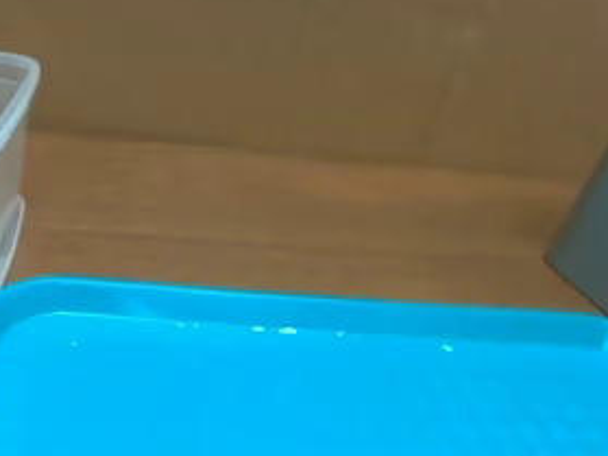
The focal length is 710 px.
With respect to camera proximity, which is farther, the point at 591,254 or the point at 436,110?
the point at 436,110

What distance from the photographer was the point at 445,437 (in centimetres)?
36.8

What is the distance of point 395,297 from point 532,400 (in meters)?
0.102

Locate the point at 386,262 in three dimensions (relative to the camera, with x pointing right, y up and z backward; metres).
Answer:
(0.054, -0.024, -0.513)

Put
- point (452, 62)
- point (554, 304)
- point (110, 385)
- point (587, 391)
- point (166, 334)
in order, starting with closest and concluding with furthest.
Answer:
point (110, 385)
point (166, 334)
point (587, 391)
point (554, 304)
point (452, 62)

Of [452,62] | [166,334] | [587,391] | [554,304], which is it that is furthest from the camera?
[452,62]

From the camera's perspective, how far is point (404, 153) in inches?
26.84

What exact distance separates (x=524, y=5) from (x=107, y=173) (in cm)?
37.5

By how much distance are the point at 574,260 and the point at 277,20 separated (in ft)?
0.940

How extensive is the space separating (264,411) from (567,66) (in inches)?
18.72

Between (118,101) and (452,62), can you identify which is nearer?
(118,101)

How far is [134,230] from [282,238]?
0.106 m

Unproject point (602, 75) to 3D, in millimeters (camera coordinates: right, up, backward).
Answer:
(259, 136, -697)

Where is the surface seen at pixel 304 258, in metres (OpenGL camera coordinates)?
(-0.003, -0.021, -0.491)

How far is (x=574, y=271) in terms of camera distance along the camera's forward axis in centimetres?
55.3

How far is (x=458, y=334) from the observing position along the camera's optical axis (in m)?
0.445

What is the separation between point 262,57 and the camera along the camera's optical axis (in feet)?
1.954

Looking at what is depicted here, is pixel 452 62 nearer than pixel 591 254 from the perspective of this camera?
No

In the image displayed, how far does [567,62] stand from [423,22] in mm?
144

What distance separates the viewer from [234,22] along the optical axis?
22.58 inches

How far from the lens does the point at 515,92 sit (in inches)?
26.80

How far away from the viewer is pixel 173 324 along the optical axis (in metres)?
0.388

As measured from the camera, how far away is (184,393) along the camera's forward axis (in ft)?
1.123
